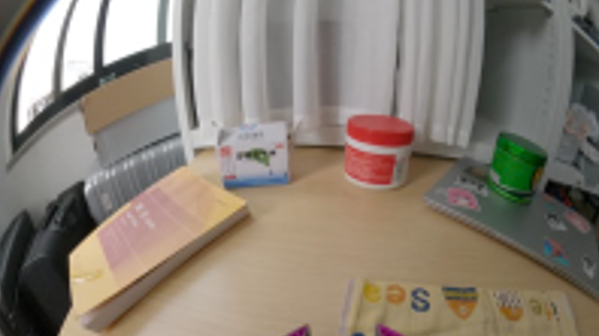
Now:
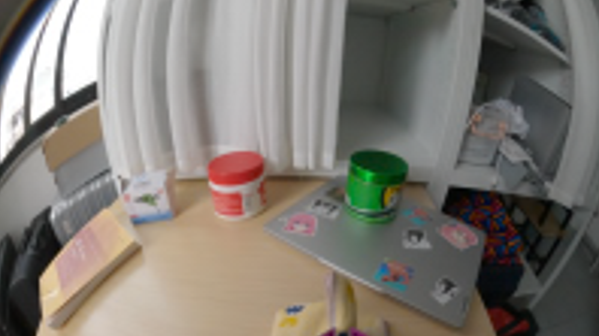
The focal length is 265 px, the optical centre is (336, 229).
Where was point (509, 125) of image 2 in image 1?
[589, 128]
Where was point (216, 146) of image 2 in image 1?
[340, 108]
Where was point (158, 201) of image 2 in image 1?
[273, 159]
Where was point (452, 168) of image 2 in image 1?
[552, 161]
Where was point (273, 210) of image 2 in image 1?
[419, 183]
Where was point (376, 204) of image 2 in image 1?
[526, 184]
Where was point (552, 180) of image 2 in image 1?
out of view
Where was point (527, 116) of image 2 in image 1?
out of view
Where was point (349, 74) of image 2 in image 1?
hidden
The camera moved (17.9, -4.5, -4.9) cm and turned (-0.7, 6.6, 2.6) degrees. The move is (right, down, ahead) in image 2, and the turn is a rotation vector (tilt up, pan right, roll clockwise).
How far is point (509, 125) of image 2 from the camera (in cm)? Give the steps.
Same point in image 1: (589, 128)
Lens distortion: too large to triangulate
Estimated depth ~ 51.1 cm
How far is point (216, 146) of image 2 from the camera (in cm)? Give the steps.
Same point in image 1: (340, 108)
Lens distortion: too large to triangulate
Estimated depth ~ 46.1 cm
